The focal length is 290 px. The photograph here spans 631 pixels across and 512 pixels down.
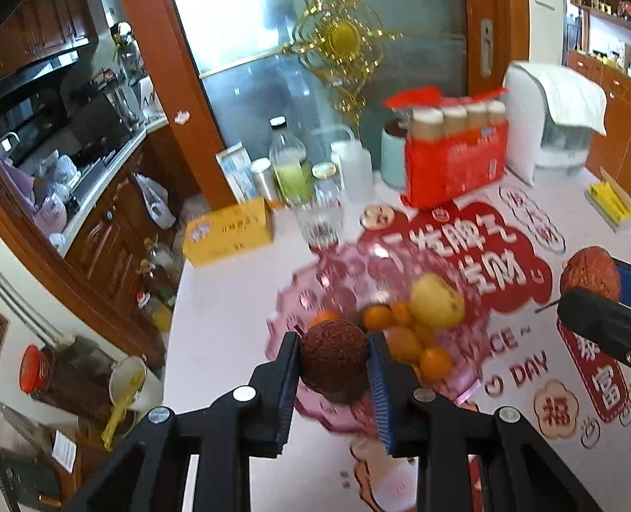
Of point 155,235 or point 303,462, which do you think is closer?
point 303,462

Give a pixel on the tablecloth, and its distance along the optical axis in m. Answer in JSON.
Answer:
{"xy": [220, 326], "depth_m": 0.452}

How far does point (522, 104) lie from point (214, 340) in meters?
0.773

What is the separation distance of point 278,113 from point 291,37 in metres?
0.178

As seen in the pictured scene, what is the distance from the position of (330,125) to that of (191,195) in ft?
5.728

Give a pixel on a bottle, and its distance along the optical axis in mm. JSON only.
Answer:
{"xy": [292, 168], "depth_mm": 534}

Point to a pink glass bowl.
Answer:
(303, 289)

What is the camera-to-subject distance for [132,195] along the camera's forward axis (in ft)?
4.664

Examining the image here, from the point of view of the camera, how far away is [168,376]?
1.322 ft

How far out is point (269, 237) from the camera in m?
0.552

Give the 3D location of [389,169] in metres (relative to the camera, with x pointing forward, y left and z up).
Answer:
(0.580, -0.157, 0.187)

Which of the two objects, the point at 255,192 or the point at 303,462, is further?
the point at 255,192

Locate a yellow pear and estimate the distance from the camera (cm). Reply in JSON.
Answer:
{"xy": [436, 302], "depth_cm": 30.4}

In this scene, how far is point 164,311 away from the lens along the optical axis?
53.67 inches

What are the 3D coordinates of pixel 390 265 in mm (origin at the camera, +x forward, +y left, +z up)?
(413, -111, -13)

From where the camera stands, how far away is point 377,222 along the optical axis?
543 millimetres

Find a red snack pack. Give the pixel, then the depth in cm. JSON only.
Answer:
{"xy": [454, 159], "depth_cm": 47.1}

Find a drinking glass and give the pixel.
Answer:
(322, 226)

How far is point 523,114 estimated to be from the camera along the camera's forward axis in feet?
1.460

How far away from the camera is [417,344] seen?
311mm

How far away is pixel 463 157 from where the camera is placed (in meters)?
0.476

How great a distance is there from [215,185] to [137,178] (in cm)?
125.7

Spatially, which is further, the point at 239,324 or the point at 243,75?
the point at 243,75
